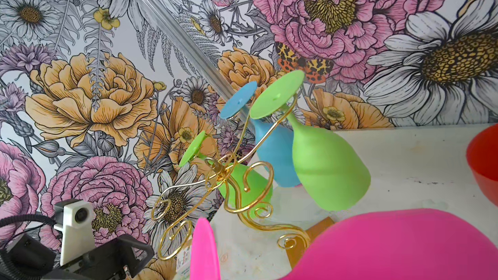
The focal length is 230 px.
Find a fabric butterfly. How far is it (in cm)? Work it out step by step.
Location: (316, 67)
Endpoints: (278, 56), (328, 73)
Size in the image = sqrt((328 - 278)^2 + (73 - 56)^2) = 53 px
Physical size ≈ 13.6 cm
Depth = focal length * physical size / size in the image = 230 * 13.6 / 53 = 59.0 cm
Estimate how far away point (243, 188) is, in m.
0.419
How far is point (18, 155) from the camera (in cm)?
63.4
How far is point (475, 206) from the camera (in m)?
0.351
